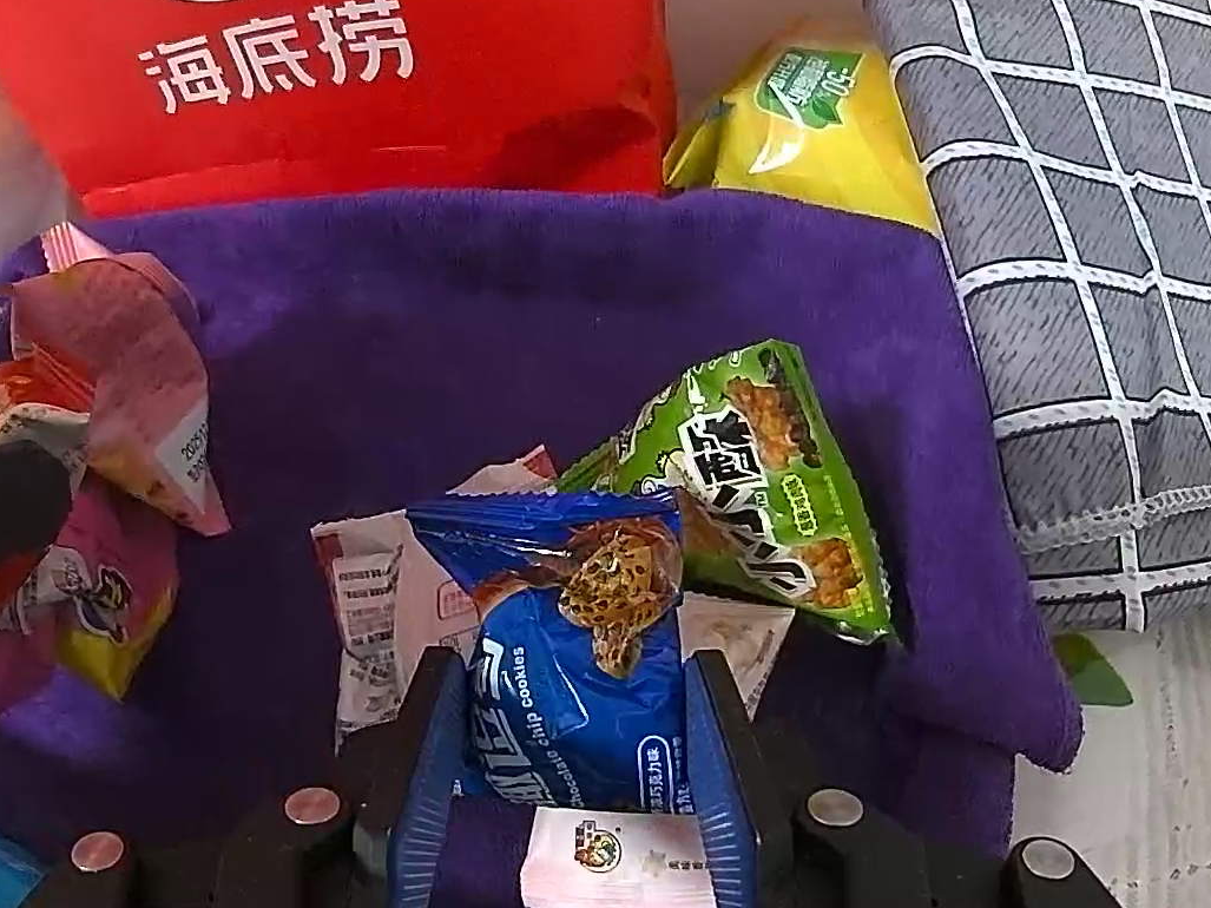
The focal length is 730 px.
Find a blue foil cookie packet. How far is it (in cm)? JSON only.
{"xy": [574, 584], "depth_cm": 11.9}
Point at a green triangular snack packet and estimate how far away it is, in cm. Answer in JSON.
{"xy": [745, 451], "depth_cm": 13.9}
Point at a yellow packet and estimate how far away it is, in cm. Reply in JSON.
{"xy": [810, 125], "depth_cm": 19.5}
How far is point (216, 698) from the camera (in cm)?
16.9
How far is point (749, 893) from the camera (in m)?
0.068
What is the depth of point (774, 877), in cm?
6.9
